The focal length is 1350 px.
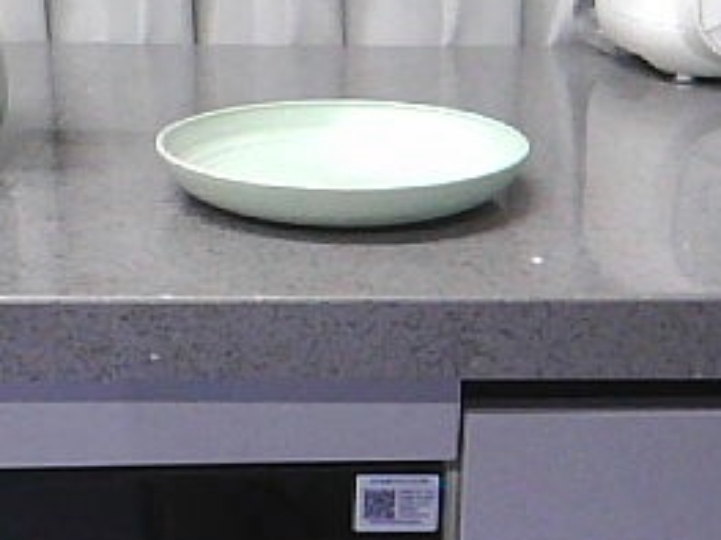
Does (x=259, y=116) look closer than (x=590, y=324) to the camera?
No

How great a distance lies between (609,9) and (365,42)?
22.1 centimetres

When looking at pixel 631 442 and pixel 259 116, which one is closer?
pixel 631 442

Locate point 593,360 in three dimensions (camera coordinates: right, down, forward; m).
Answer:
(0.104, 0.040, 0.604)

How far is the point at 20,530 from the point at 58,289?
122 millimetres

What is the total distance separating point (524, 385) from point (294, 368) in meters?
0.109

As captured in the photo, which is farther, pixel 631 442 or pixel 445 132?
pixel 445 132

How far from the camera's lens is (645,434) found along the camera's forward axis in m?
0.626

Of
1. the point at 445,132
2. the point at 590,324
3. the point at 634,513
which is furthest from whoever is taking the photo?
the point at 445,132

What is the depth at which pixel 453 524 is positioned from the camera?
64.2cm

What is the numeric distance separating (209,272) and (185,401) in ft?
0.195

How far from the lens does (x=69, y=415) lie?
61.2cm

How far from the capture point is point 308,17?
3.912ft

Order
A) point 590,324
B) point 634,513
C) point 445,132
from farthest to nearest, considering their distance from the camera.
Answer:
point 445,132
point 634,513
point 590,324

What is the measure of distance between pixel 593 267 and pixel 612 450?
86mm

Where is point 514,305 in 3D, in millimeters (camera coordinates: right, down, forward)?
(67, 16, 594)

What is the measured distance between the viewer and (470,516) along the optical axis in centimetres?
63.8

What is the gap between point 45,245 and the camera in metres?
0.652

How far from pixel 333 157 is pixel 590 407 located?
23.9cm

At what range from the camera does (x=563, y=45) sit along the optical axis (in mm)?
1204

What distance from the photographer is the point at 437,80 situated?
1044mm

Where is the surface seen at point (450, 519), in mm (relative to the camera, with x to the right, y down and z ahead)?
(43, 118, 641)

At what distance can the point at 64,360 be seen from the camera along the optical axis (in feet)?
1.931
